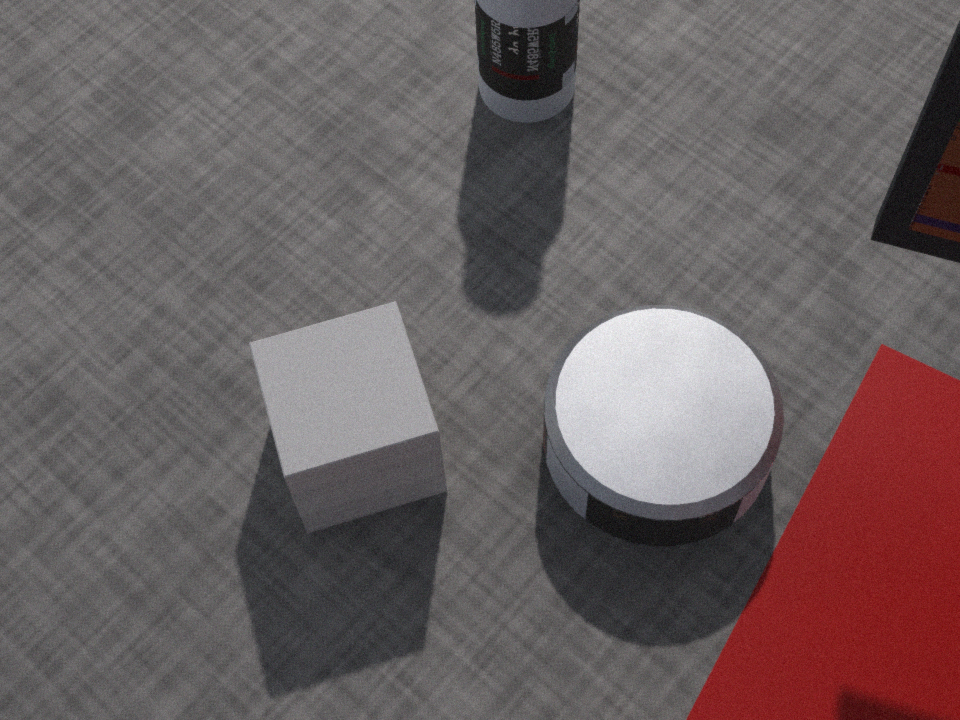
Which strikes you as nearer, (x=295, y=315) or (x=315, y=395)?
(x=315, y=395)

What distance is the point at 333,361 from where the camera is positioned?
45.4 centimetres

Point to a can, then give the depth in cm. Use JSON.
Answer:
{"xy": [661, 424], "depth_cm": 45.9}

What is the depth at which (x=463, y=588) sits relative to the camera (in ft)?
1.543

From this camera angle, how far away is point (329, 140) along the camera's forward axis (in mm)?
565

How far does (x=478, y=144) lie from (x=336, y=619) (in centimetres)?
21.4

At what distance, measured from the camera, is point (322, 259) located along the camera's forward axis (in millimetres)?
537

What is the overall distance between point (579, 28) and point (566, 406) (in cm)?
20.9

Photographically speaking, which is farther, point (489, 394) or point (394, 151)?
point (394, 151)

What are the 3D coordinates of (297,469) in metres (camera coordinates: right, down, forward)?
(-0.061, 0.036, 0.435)

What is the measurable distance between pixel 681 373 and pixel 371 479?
116 millimetres

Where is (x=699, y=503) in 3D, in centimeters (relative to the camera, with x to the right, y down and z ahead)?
(7.5, 4.9, 44.6)

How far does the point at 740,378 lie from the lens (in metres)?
0.467

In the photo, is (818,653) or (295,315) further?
(295,315)

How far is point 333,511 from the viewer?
1.546ft

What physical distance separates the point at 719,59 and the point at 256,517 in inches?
11.20

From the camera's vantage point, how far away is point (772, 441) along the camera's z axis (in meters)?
0.456

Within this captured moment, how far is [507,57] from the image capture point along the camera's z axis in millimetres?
532
